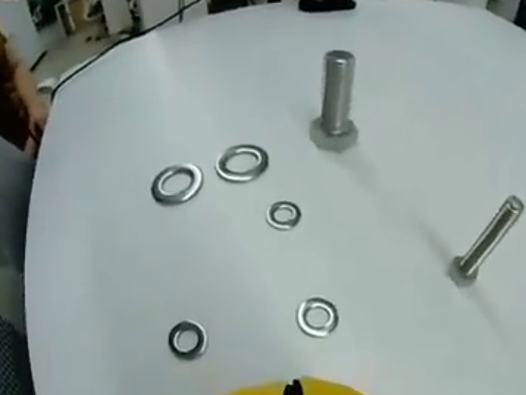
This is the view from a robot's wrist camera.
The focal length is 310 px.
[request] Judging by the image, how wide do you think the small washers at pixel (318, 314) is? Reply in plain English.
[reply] The small washers at pixel (318, 314) has a width of 1.9 cm.
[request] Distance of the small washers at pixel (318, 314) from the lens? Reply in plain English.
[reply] The camera is separated from the small washers at pixel (318, 314) by 13.8 cm.
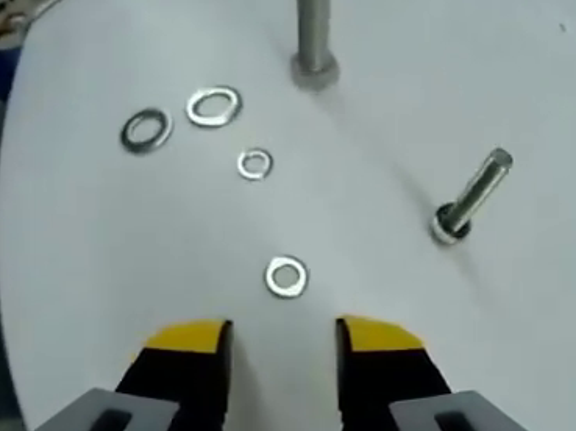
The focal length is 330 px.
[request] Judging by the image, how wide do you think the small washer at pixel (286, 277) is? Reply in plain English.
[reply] The small washer at pixel (286, 277) has a width of 1.8 cm.
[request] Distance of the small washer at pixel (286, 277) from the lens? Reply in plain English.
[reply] The camera is separated from the small washer at pixel (286, 277) by 13.6 cm.
